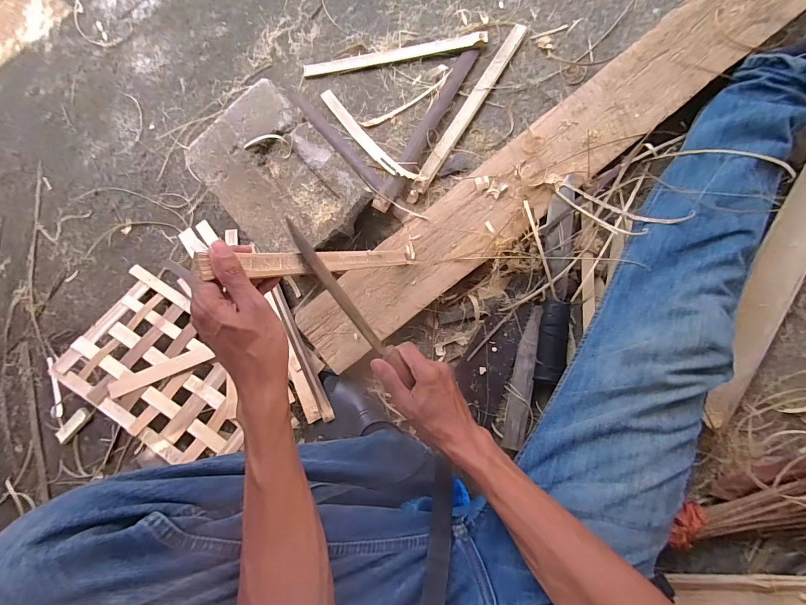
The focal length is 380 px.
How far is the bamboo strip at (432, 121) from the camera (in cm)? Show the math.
Endpoints: (476, 49), (379, 211)
Real size ≈ 33.4 cm
Size in pixels = √((476 − 379)² + (211 − 49)²) = 189 px
Distance from the camera = focal length × real size / size in pixels = 380 × 33.4 / 189 = 67.2 cm
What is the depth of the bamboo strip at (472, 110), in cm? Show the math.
Endpoints: (524, 25), (410, 199)
Real size ≈ 37.0 cm
Size in pixels = √((524 − 410)² + (199 − 25)²) = 208 px
Distance from the camera = focal length × real size / size in pixels = 380 × 37.0 / 208 = 67.6 cm
